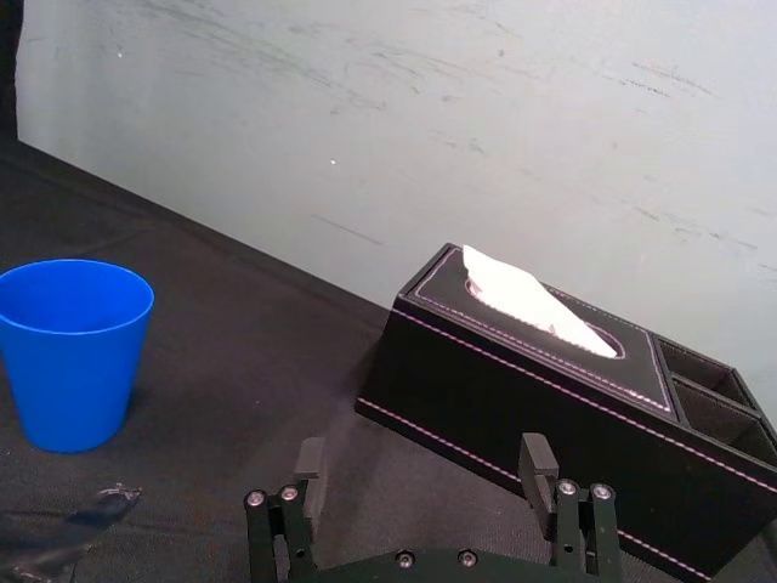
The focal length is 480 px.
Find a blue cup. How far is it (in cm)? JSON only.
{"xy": [74, 315], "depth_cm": 24.8}
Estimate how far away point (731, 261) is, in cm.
56.7
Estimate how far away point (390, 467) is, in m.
0.294
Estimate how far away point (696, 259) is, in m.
0.579
